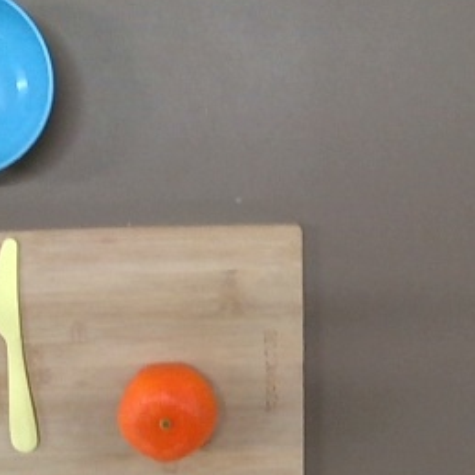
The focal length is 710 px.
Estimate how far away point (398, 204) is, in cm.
56.5
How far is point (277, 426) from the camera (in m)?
0.58
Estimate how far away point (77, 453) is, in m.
0.58
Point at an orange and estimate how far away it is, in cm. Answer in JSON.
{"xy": [169, 411], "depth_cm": 51.9}
